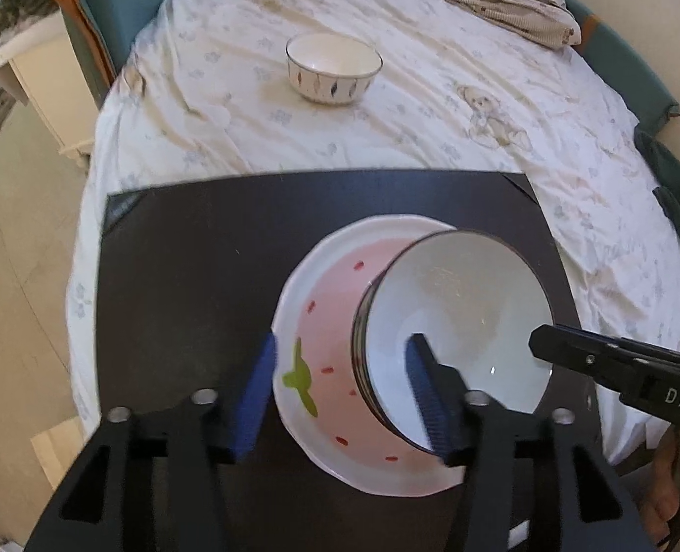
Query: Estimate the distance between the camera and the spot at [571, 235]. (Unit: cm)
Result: 30.6cm from the camera.
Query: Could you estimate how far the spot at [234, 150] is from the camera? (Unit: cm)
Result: It's about 26.8cm away.
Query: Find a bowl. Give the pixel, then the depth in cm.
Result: [455, 334], 14.3cm
